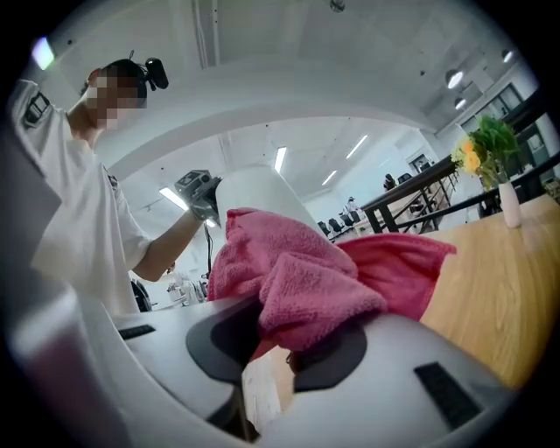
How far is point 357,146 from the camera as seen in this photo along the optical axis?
366.9 cm

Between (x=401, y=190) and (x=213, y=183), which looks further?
(x=401, y=190)

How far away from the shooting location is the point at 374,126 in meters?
3.323

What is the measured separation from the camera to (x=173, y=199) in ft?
7.754

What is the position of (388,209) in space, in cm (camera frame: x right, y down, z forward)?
(76.9, -9.6, 78.6)

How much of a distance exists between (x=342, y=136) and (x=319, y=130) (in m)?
1.171

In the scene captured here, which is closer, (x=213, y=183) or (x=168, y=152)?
(x=213, y=183)

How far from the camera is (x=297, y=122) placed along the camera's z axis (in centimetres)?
281.3

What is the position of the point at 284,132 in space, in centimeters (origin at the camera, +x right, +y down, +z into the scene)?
(12.2, -231.3, 299.0)

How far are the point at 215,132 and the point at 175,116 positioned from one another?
0.395 meters

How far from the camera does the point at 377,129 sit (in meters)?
3.439

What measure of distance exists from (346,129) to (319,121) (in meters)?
1.328

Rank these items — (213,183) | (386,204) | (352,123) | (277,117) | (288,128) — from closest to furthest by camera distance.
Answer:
1. (213,183)
2. (386,204)
3. (277,117)
4. (288,128)
5. (352,123)

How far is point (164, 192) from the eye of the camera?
2.060 m

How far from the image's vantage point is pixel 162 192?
6.565ft

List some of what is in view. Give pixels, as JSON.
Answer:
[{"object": "cloth", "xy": [307, 271]}, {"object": "lamp", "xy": [259, 188]}]

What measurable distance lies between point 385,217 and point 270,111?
1328mm

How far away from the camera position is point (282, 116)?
1.118m
